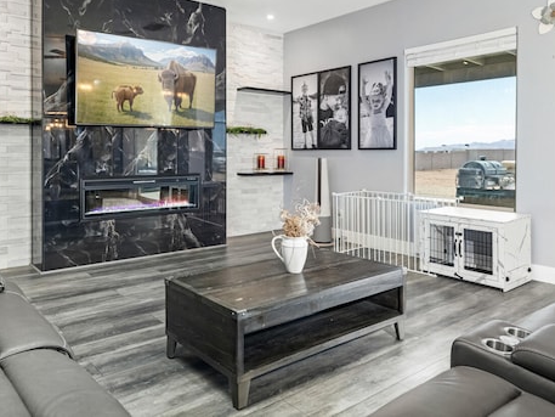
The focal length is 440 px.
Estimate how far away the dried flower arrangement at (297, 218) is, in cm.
272.1
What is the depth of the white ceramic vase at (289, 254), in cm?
269.3
